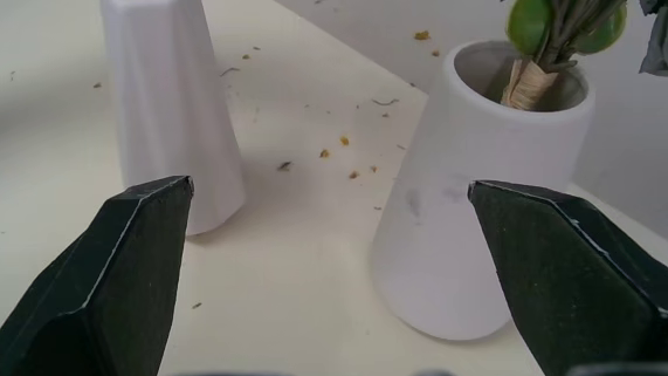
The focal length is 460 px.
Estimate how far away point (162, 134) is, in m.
0.239
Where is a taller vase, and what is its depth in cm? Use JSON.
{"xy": [176, 130], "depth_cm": 23.9}
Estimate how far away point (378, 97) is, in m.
0.410
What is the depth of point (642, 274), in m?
0.062
